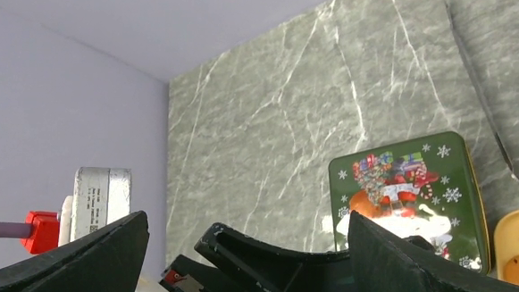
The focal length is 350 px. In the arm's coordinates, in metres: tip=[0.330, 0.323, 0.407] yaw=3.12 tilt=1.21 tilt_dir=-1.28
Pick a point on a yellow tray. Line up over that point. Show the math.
Yellow tray: at (510, 246)
Going straight down, the gripper lands at: (451, 245)
Error right in the image ≈ 0.062 m
Error up in the image ≈ -0.002 m
Image right, in the arm's axes = (cos(yaw), sin(yaw)) = (cos(3.12), sin(3.12)) = (-1.000, 0.022)
Image up, in the arm's axes = (-sin(yaw), cos(yaw)) = (-0.022, -1.000)
Move = error right × image right + error up × image up = 0.062 × (-1.000, 0.022) + (-0.002) × (-0.022, -1.000) = (-0.062, 0.003) m
Target = tip + move = (0.330, 0.323) + (-0.062, 0.003) = (0.268, 0.326) m
Length of the move = √((-0.062)² + 0.003²) = 0.062 m
Lined up before the move (within 0.02 m)? 0.062 ≥ 0.02, so no
